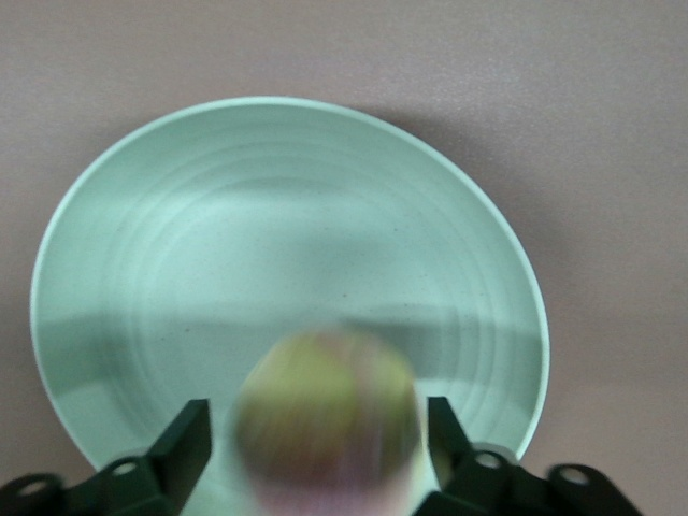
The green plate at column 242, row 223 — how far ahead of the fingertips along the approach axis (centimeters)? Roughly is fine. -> About 3 centimeters.
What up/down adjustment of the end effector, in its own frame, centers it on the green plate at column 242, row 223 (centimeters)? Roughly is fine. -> Up 7 centimeters.
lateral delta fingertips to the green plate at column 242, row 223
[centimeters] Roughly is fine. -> Left 4 centimeters.
